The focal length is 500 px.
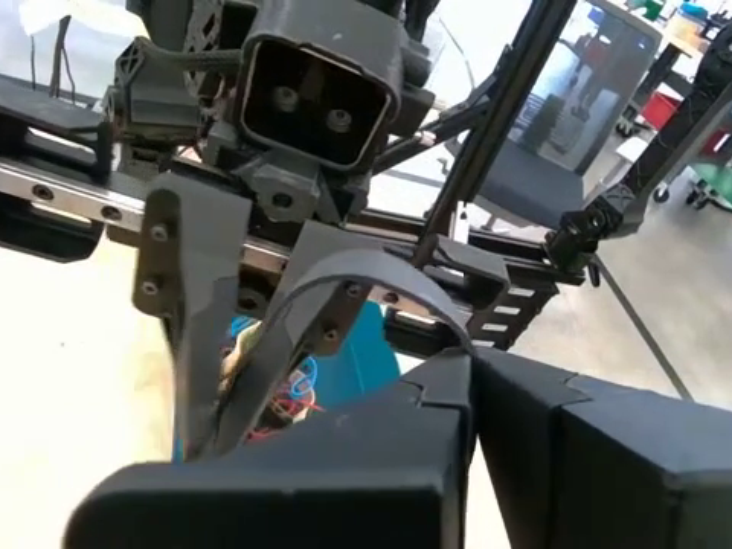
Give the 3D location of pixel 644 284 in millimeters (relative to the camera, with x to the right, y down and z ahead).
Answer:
(1548, 55, 2592)

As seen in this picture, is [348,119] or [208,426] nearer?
[208,426]

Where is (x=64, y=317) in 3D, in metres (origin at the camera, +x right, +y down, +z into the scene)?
(-0.262, 0.038, 0.460)

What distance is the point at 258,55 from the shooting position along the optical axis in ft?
0.500

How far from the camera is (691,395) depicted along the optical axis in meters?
2.001

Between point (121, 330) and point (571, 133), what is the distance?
6.349 feet

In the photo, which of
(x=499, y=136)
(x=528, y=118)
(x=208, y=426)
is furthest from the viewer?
(x=528, y=118)

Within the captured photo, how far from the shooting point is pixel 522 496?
71 millimetres

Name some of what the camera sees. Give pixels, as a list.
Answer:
- flat dark rubber band [346, 272]

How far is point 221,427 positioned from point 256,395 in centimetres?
1.2

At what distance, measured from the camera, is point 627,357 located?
2058 millimetres

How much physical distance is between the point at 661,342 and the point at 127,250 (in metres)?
2.391

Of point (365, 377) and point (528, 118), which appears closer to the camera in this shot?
point (365, 377)

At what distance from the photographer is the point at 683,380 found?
2.055 m

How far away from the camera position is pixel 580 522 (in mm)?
54

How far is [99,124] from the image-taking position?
0.160 m

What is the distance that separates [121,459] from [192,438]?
315 mm

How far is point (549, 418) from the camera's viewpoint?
0.191 ft
